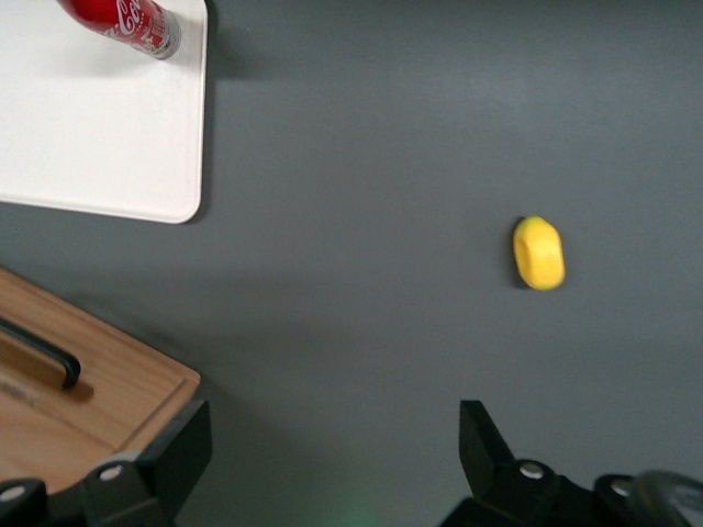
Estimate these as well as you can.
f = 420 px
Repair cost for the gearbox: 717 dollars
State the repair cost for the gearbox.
717 dollars

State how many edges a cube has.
A cube has 12 edges.

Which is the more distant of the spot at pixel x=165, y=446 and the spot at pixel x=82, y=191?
the spot at pixel x=82, y=191

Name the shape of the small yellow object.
Roughly oval

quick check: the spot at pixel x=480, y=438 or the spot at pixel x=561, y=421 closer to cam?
the spot at pixel x=480, y=438

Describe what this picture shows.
A grey surface holds a small yellow object, a white tray with a red Coca-Cola container on it, and a wooden item with a black handle, with black gripper fingers at the bottom edge.

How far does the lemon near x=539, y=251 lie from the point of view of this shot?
~45.7 cm

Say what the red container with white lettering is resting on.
A white tray

